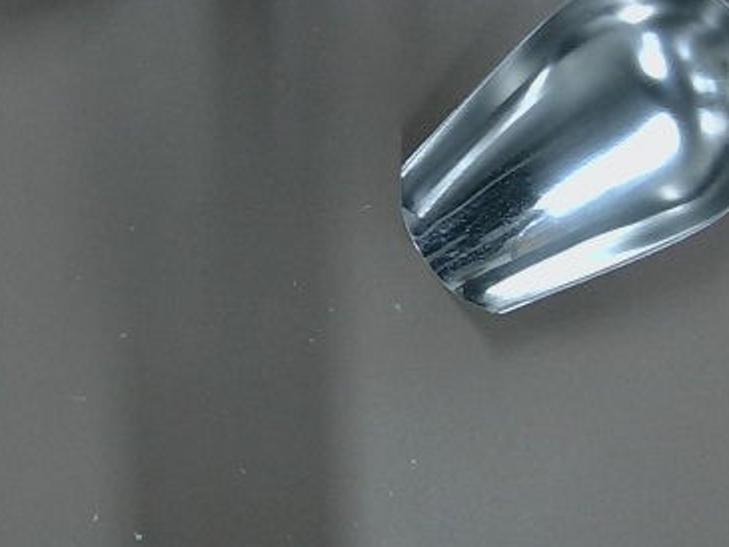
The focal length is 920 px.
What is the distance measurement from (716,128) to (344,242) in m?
0.15

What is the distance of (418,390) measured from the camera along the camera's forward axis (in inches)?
15.01

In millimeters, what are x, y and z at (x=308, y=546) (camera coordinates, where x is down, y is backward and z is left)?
(111, -385, 23)

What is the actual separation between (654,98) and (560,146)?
1.54 inches

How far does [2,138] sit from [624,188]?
0.26 meters

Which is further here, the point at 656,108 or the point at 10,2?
the point at 10,2

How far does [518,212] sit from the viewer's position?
14.15 inches

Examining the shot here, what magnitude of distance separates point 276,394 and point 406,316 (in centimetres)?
6.3

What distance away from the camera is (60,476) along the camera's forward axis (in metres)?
0.39

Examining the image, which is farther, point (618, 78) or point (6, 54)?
point (6, 54)

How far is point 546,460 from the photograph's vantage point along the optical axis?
1.237 ft

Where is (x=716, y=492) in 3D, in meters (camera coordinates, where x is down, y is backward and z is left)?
(0.088, -0.371, -0.141)

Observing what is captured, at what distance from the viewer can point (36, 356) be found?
39.4cm

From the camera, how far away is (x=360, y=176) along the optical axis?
0.38m

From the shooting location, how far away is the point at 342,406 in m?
0.38

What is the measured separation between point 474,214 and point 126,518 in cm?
19.1

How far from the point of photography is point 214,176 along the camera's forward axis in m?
0.39

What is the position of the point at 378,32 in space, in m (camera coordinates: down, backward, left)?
(-0.101, -0.382, -0.006)

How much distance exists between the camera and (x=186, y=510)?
1.277 feet

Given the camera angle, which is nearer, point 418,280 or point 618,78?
point 618,78

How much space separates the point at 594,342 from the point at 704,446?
0.06 meters
